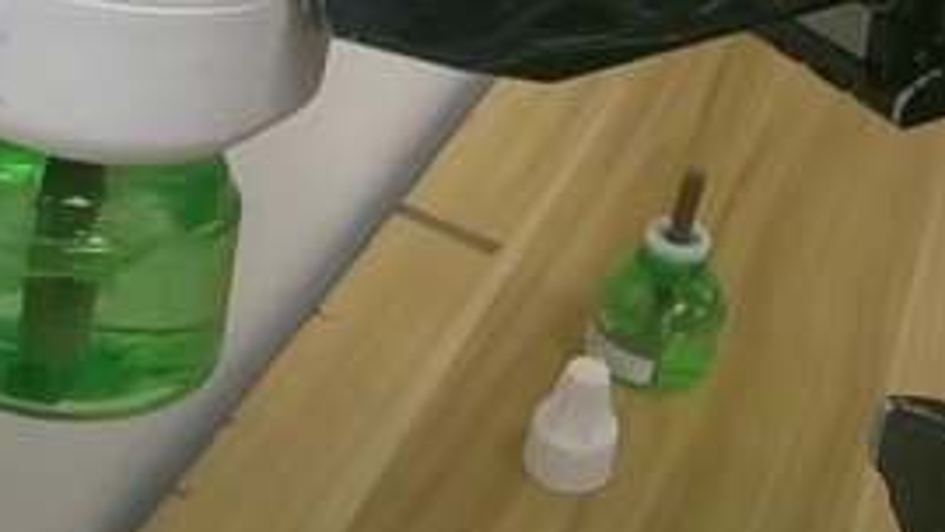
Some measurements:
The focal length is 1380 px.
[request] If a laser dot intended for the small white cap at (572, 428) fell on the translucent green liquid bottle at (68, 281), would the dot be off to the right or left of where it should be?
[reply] Left.
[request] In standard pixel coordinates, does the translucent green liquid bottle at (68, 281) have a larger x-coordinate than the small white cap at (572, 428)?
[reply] No.
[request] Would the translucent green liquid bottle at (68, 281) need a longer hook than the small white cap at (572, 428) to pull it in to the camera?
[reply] No.
